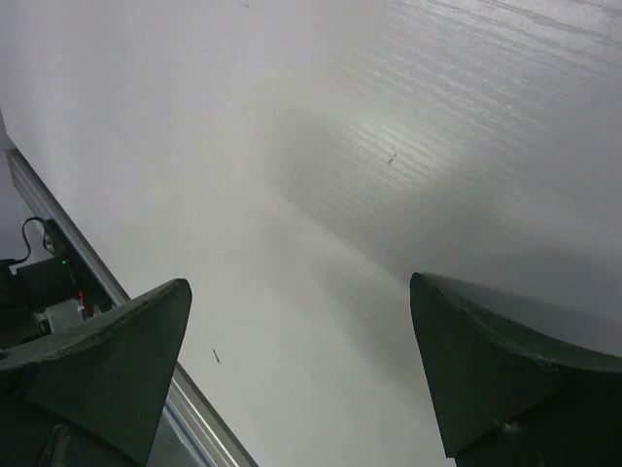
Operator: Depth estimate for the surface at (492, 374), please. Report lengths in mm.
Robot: 82 mm
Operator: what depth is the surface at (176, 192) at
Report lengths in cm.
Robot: 24.6 cm
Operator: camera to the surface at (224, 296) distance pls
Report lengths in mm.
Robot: 245 mm
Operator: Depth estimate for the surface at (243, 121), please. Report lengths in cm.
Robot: 18.4 cm
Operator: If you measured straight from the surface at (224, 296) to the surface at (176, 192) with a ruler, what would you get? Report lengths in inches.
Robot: 2.9 in
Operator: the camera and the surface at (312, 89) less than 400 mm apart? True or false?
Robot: true
